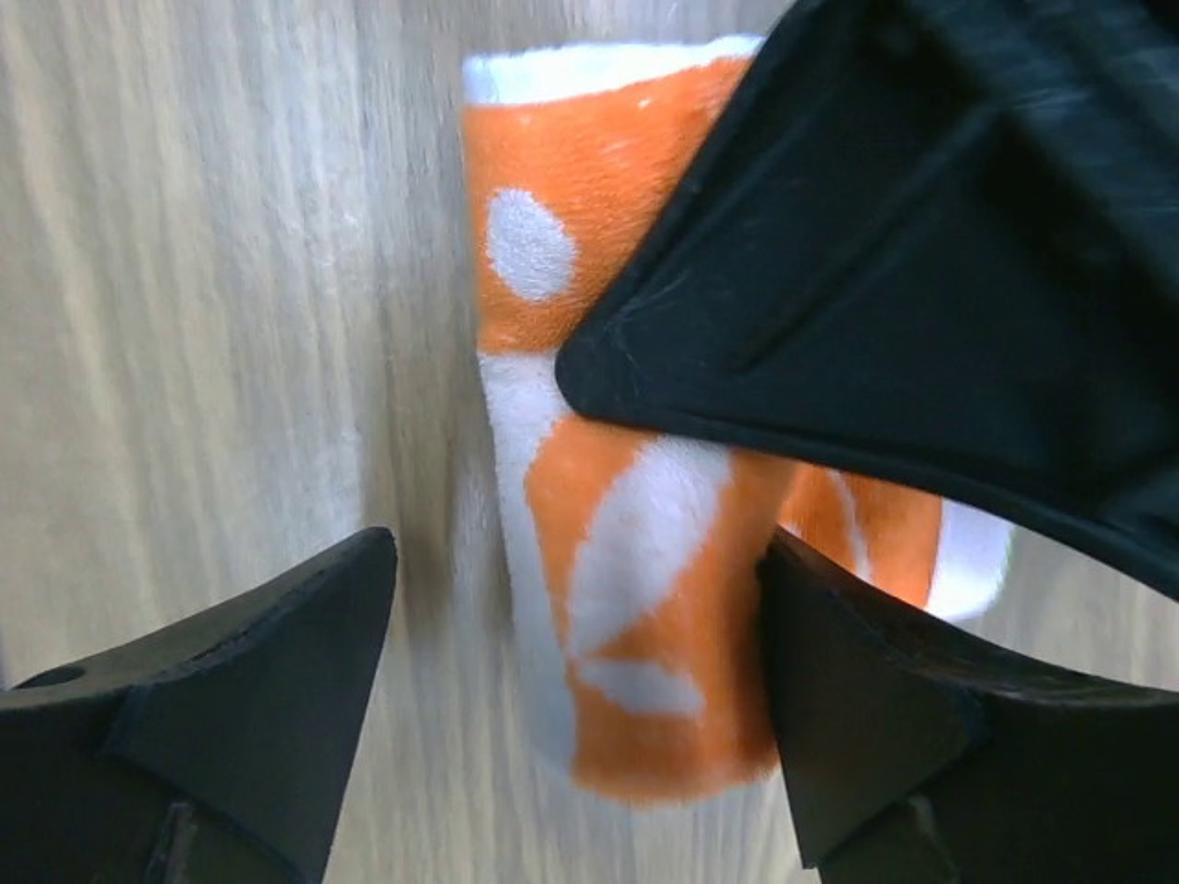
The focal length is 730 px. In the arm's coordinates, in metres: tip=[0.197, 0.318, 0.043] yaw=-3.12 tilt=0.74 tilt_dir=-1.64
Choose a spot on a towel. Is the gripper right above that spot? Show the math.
Towel: at (636, 533)
Where the gripper would land: (567, 541)
Offset right in the image ≈ 0.010 m
Offset up in the image ≈ 0.008 m
Image right, in the arm's axes = (cos(yaw), sin(yaw)) = (cos(-3.12), sin(-3.12)) = (-1.000, -0.022)
Image up, in the arm's axes = (-sin(yaw), cos(yaw)) = (0.022, -1.000)
Move = offset right · image right + offset up · image up = 0.010 · (-1.000, -0.022) + 0.008 · (0.022, -1.000) = (-0.010, -0.008) m
Target = tip + move = (0.197, 0.318) + (-0.010, -0.008) = (0.187, 0.310) m
Distance to move = √((-0.010)² + (-0.008)²) = 0.013 m
Lined up (within 0.02 m)? 0.013 < 0.02, so yes
